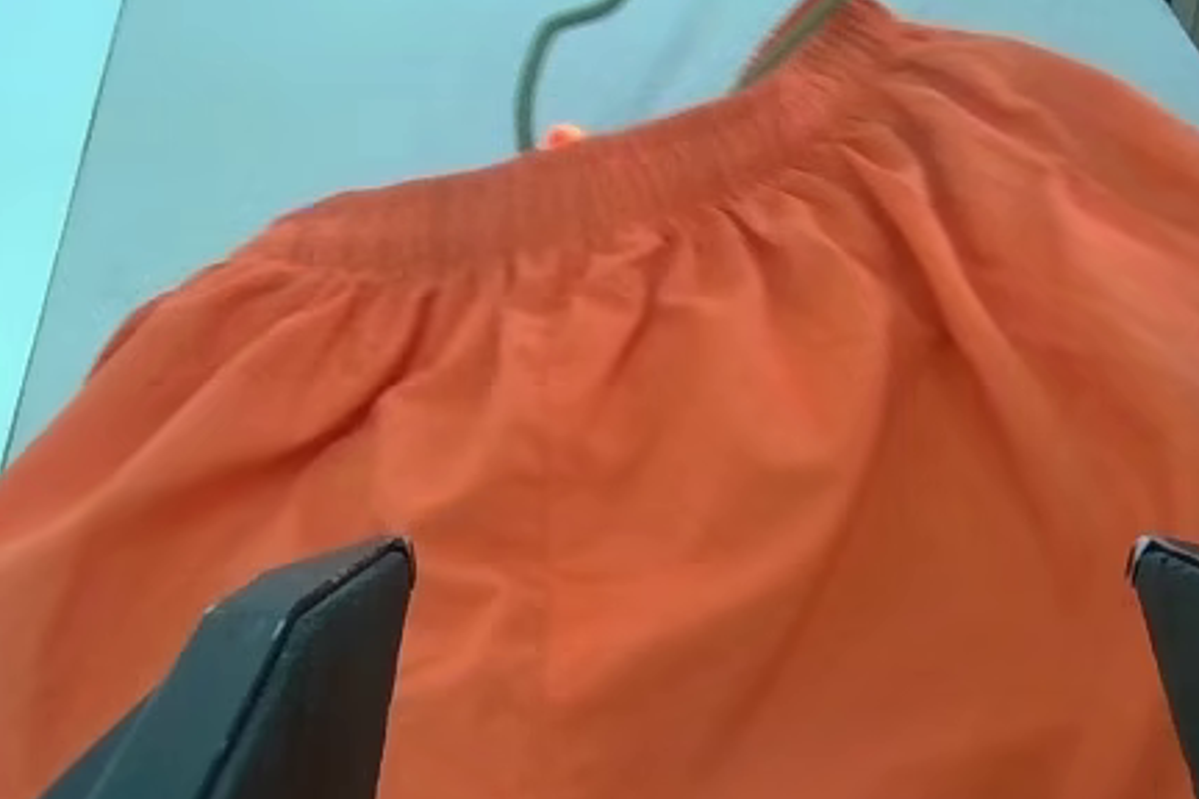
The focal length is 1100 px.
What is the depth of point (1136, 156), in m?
0.28
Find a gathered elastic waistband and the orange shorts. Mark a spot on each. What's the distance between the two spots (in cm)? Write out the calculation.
Gathered elastic waistband: pixel (548, 198), depth ~ 30.3 cm
Orange shorts: pixel (775, 409), depth ~ 25.5 cm
Offset in the image plane ~ 8.6 cm
Depth offset = 30.3 - 25.5 = 4.8 cm
Straight-line distance = sqrt(offset in the image plane**2 + depth offset**2) = sqrt(8.6**2 + 4.8**2) = 9.8 cm
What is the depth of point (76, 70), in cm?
46.7
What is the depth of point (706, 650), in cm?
22.0
